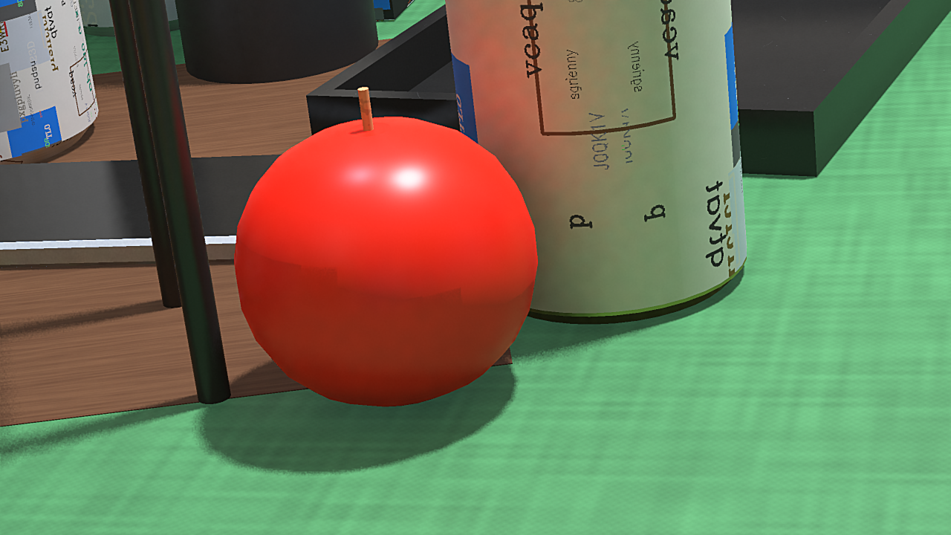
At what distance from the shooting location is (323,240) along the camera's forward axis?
0.484 metres

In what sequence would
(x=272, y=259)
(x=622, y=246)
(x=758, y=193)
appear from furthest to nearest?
(x=758, y=193)
(x=622, y=246)
(x=272, y=259)

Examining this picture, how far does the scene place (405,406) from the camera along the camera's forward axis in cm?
52.0

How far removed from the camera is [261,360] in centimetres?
55.5

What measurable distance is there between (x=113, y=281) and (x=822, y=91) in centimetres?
22.2

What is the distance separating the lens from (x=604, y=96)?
525 millimetres

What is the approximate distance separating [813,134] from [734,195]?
0.085 m

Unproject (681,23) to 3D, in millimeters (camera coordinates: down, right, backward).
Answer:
(-61, 51, -525)

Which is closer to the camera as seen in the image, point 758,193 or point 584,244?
point 584,244

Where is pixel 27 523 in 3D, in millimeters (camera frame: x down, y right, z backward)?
(59, -103, -484)

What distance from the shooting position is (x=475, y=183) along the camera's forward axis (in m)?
0.495

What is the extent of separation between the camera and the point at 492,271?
49.1 cm

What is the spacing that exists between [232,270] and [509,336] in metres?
0.138

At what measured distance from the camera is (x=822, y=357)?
0.520 metres

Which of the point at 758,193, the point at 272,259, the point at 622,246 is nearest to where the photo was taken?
the point at 272,259

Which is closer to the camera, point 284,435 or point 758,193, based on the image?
point 284,435

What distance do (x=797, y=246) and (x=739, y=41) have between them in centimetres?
19.4

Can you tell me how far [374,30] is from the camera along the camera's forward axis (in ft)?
2.693

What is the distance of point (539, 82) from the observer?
20.74 inches

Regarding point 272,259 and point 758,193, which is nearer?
point 272,259

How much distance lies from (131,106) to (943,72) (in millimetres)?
291

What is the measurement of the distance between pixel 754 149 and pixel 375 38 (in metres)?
0.225

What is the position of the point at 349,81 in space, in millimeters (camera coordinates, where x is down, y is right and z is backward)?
(-63, -43, -715)
